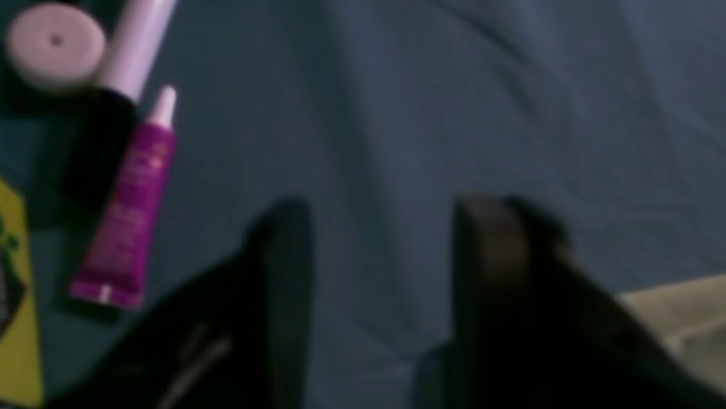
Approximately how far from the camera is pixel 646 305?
247mm

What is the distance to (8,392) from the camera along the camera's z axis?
0.199 m

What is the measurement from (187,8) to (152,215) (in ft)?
0.320

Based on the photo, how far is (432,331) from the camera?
0.241m

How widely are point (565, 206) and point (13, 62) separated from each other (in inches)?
8.78

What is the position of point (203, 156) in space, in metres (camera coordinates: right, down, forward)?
(-0.063, -0.018, 0.263)

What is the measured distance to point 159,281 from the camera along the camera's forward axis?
0.243 m

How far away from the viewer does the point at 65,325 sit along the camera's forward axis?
0.233m

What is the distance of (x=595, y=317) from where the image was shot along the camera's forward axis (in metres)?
0.081

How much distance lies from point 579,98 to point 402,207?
0.313 ft

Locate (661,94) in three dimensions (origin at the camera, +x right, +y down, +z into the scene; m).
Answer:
(0.134, -0.049, 0.286)

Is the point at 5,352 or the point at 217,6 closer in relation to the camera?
the point at 5,352

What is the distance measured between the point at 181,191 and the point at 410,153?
9.2 cm

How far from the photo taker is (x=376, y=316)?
24.2cm

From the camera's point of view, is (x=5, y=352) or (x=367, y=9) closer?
(x=5, y=352)

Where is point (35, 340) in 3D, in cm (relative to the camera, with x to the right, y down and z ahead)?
(-11.5, 4.8, 22.6)

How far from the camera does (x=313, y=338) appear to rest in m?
0.238

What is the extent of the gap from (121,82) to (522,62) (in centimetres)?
16.4

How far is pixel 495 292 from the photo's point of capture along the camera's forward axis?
0.289 ft

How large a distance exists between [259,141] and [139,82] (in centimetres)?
4.9
